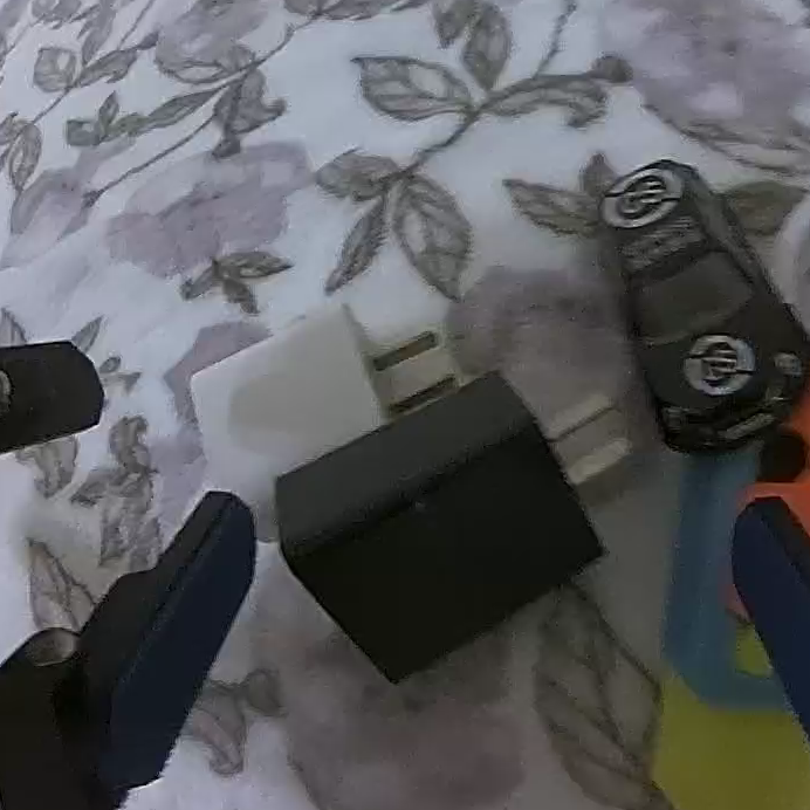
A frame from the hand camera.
[request] If a wiper moved leftward across the whole photo, which would it pass later, the white plug adapter near (299, 388) or the black toy car?
[reply] the white plug adapter
[request] Between the white plug adapter near (299, 388) and the black toy car, which has the larger pixel column number, counting from the image's left edge: the white plug adapter near (299, 388) or the black toy car?
[reply] the black toy car
[request] Scanning the photo bottom row first and moving up, which gets encountered earlier, the black plug adapter near (439, 539) or the black toy car?
[reply] the black plug adapter
